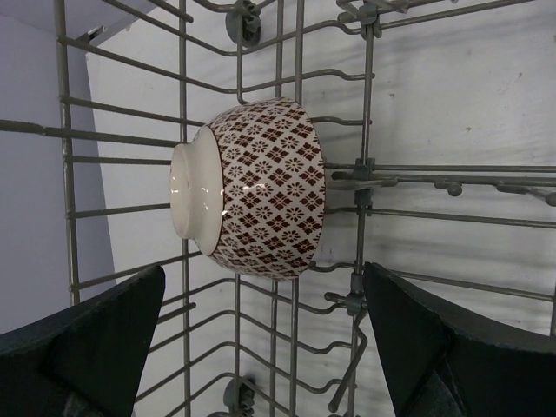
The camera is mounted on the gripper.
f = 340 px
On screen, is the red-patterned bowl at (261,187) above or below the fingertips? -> In the shot, the red-patterned bowl at (261,187) is above the fingertips.
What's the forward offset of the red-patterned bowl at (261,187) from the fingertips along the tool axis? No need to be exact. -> The axial distance from the jaws to the red-patterned bowl at (261,187) is 4 cm.
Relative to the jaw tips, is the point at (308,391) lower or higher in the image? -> The point at (308,391) is lower in the image.
